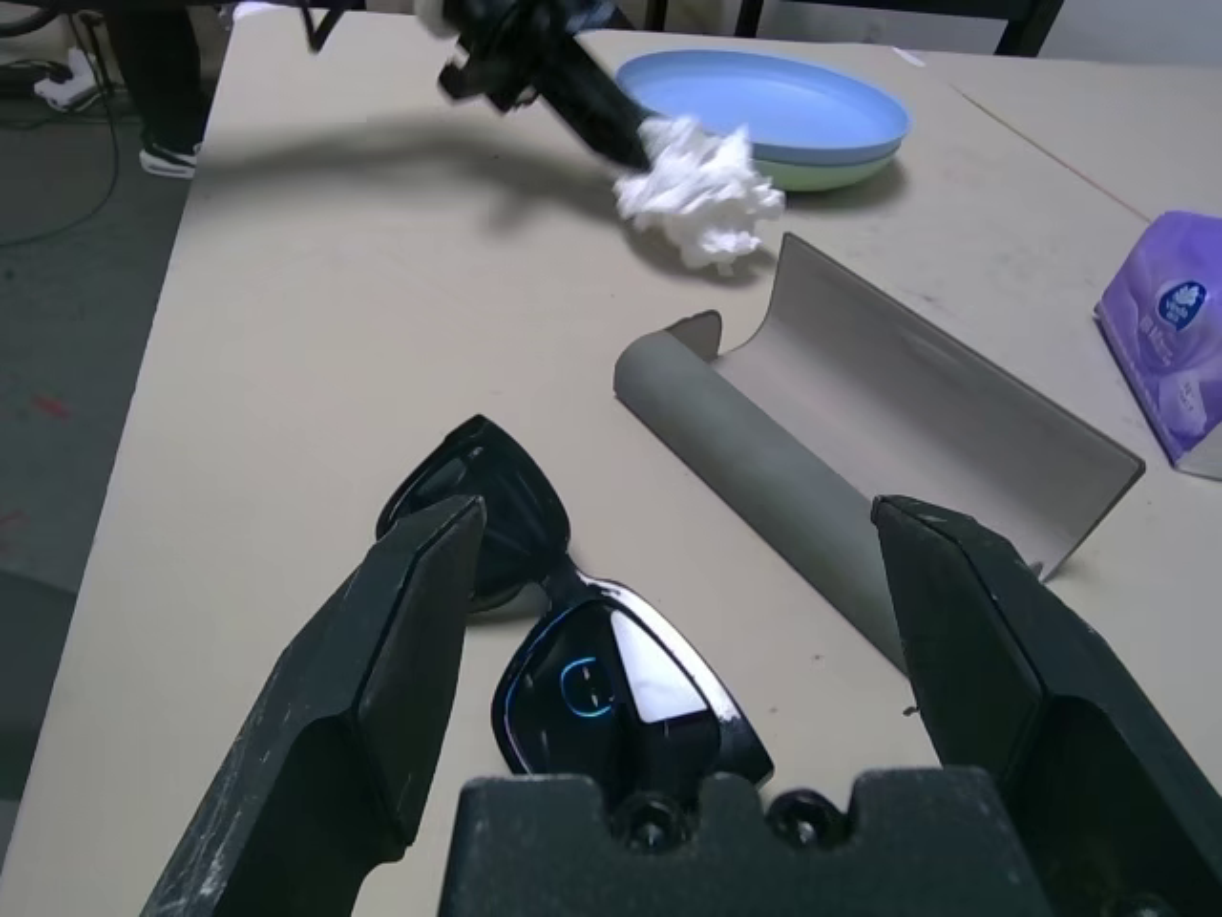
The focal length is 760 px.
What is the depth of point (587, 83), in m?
0.356
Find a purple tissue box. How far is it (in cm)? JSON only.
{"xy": [1159, 310], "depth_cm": 33.2}
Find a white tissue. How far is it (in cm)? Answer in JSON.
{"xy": [701, 191], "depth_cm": 35.6}
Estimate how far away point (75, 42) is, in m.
2.059
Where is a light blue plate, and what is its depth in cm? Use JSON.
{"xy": [808, 115], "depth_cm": 51.3}
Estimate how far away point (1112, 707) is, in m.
0.073
